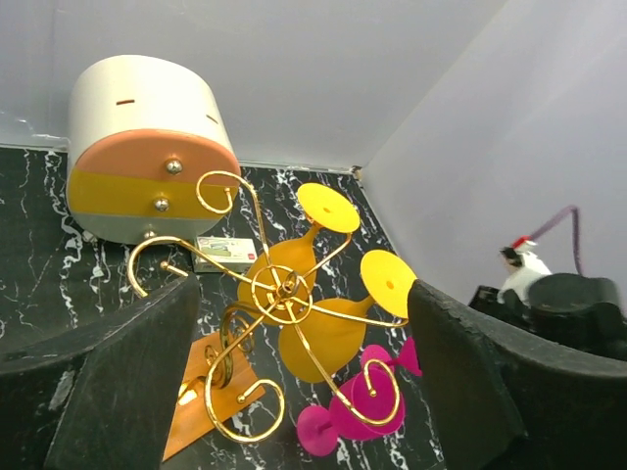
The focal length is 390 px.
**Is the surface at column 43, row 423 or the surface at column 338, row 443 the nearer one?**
It's the surface at column 43, row 423.

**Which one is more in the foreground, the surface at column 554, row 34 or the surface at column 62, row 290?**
The surface at column 62, row 290 sits closer.

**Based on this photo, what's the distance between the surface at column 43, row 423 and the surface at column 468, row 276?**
About 89.8 cm apart.

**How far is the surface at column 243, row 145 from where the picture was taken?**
The depth is 87.8 cm.

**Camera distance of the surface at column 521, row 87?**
Approximately 76.0 cm.

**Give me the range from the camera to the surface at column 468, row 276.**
86.0 cm, roughly.

